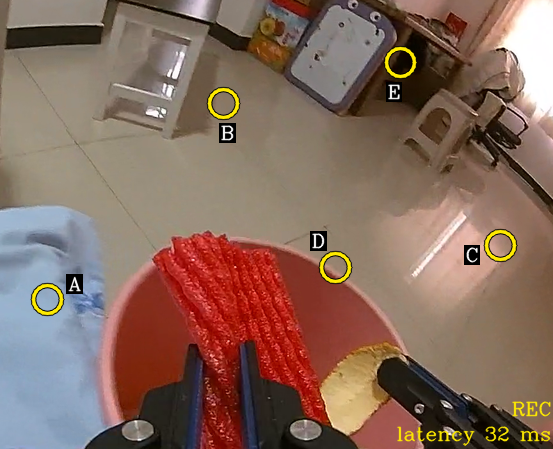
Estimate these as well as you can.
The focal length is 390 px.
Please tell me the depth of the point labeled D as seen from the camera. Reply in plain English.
Maybe 1.19 m.

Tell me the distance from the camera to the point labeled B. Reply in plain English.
The point labeled B sits about 1.71 m away.

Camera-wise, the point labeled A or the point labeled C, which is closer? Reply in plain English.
Should be the point labeled A.

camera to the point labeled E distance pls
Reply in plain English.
Roughly 3.39 m from the viewpoint.

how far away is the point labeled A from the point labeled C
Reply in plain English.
Close to 2.44 m.

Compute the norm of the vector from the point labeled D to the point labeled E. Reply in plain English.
approx 2.94 m

